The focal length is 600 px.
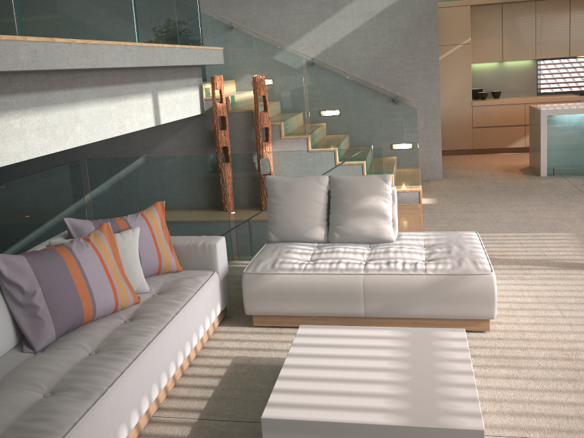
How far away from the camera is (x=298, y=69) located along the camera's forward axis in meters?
6.95

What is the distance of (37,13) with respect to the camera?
3835 mm

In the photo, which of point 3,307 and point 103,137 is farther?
point 103,137

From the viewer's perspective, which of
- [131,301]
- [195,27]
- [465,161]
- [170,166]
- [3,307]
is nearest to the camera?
[3,307]

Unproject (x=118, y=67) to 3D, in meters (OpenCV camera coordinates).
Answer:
(-1.38, -1.20, 4.63)

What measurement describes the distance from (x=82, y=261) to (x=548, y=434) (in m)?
2.42

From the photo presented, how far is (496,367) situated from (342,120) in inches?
166

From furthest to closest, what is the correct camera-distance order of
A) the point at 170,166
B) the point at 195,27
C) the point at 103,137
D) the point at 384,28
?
1. the point at 384,28
2. the point at 195,27
3. the point at 170,166
4. the point at 103,137

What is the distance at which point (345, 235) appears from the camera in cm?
435

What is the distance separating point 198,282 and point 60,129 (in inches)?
62.6

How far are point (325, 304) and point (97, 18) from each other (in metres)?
2.84

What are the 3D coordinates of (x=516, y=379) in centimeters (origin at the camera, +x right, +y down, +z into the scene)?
(117, 83, 321)

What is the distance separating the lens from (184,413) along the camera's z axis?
10.2 ft

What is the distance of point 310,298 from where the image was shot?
152 inches

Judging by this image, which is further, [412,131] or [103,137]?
[412,131]

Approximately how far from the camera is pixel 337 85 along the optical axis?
691 cm

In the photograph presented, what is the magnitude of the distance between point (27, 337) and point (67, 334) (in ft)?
0.63

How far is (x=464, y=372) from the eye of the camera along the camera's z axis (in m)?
2.82

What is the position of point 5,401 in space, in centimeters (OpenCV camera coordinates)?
(-119, 75, 254)

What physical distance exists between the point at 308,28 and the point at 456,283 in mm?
5428

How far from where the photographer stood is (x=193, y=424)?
3.02 metres

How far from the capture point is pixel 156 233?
12.8 feet
